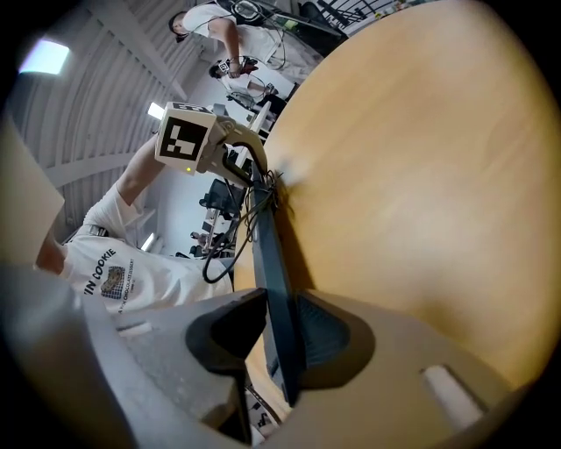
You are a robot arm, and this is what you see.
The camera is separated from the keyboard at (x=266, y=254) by 13.0 cm.
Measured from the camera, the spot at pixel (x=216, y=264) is 45.2 cm away.
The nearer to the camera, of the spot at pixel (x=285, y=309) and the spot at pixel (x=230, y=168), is the spot at pixel (x=285, y=309).
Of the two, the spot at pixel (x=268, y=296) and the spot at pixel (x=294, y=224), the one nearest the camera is the spot at pixel (x=268, y=296).
